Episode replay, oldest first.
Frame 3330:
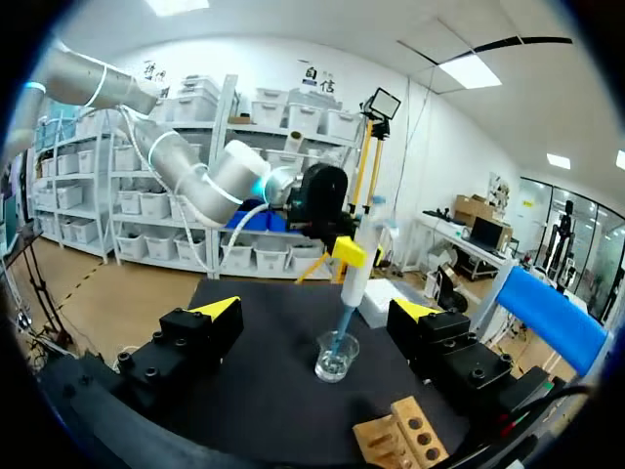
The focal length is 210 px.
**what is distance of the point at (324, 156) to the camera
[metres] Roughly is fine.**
1.5

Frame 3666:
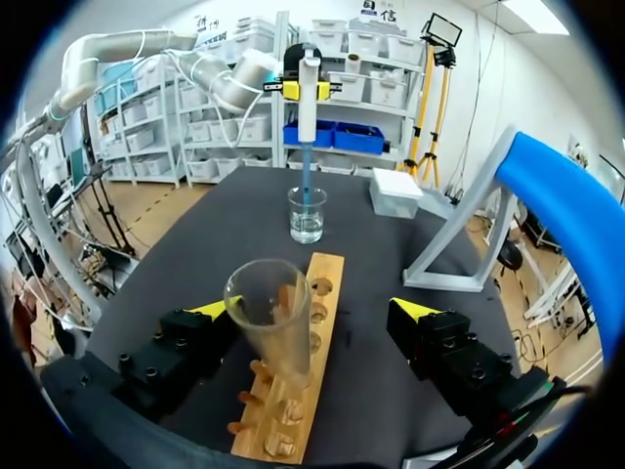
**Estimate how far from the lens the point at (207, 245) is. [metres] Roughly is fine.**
0.3

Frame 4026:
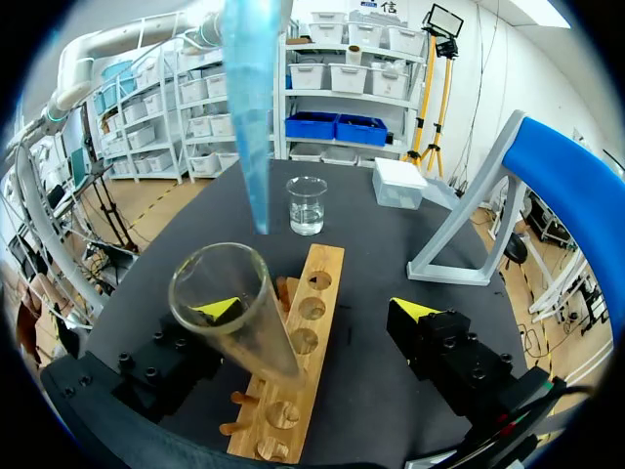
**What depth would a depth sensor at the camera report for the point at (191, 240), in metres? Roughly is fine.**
0.3

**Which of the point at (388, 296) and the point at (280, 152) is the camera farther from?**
point at (280, 152)

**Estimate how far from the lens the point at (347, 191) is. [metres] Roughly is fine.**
0.5

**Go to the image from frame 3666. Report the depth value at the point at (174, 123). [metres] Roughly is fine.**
2.1

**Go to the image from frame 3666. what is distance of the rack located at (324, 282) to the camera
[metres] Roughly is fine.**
0.2

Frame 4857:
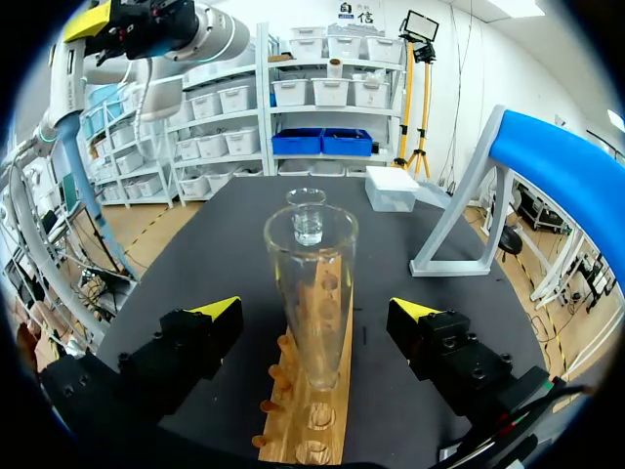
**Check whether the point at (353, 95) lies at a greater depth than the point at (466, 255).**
yes

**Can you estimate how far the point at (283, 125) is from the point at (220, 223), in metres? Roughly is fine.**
2.0

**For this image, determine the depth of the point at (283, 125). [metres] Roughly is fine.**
2.1

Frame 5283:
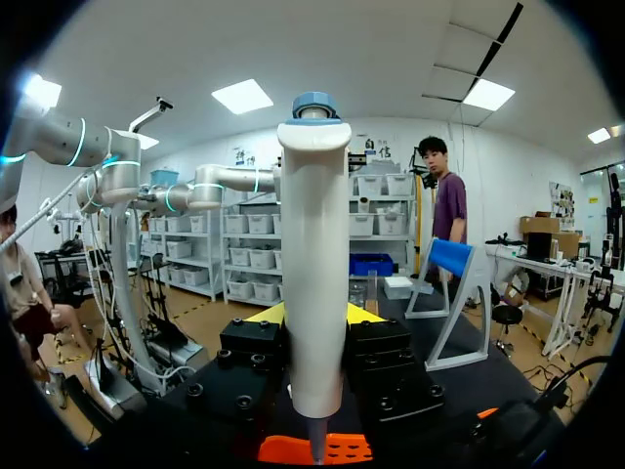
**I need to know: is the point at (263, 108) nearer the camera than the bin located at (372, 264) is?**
no

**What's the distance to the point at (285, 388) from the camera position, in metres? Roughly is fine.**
0.3

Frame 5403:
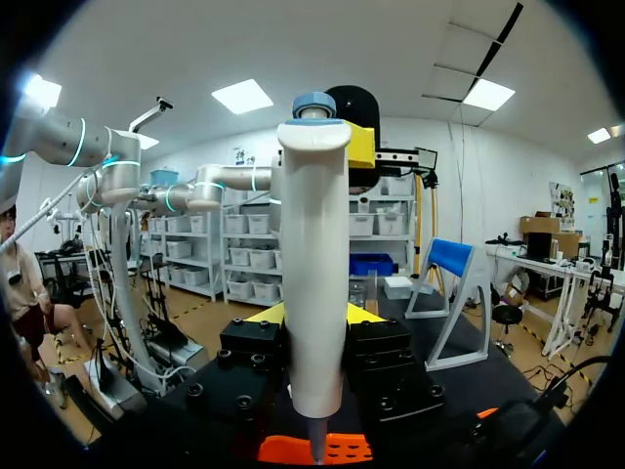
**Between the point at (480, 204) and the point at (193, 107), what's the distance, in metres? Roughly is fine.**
4.2

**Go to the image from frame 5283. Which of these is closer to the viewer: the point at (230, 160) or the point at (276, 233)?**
point at (276, 233)

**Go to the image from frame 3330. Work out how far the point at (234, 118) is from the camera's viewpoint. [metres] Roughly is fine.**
1.4

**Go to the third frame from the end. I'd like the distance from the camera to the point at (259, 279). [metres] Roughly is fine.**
0.3

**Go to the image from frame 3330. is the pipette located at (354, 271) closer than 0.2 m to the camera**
no

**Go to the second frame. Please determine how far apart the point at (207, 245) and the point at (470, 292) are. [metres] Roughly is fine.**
0.5

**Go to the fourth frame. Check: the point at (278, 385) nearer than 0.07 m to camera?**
no

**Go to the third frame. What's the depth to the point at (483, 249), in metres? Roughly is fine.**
0.3

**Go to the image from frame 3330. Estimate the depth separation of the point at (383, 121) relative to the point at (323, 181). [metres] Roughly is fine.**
1.3

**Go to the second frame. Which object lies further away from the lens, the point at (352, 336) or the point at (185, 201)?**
point at (185, 201)

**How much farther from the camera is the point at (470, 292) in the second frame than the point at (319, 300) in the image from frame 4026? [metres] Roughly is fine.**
0.1

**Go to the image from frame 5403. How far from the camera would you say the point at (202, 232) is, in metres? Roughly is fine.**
2.6

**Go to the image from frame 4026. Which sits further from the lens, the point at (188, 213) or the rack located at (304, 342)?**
point at (188, 213)

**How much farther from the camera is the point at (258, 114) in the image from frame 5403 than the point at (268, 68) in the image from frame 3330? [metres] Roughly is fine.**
0.9

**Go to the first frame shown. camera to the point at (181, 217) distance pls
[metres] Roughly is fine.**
1.5

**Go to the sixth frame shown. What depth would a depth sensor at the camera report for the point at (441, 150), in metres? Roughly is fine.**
2.4

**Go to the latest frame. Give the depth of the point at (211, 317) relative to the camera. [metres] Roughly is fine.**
2.1

